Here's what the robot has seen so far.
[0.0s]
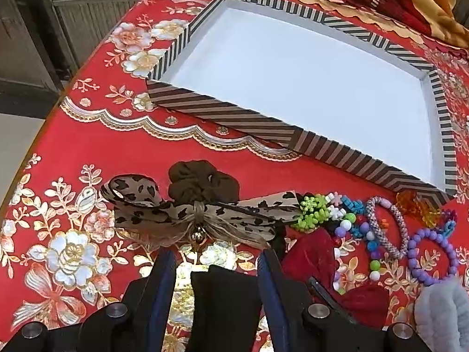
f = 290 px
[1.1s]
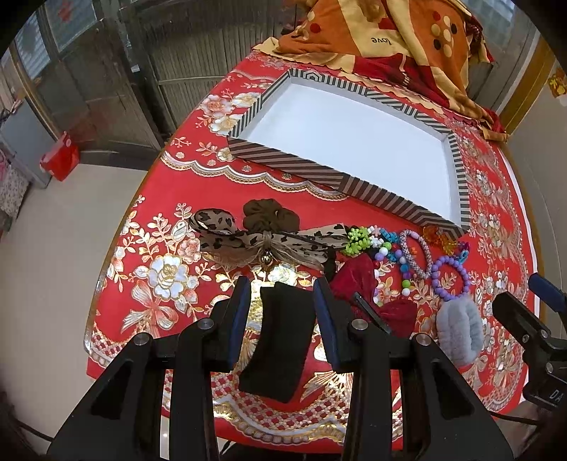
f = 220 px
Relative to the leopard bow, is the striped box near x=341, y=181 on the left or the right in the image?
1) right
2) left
1)
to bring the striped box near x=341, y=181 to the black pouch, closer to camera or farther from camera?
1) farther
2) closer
2)
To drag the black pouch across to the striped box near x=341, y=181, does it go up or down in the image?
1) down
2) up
2)
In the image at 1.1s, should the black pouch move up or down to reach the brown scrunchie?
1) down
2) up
2)
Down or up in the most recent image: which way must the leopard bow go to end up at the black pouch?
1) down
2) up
1)
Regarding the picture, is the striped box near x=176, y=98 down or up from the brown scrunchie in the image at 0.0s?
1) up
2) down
1)
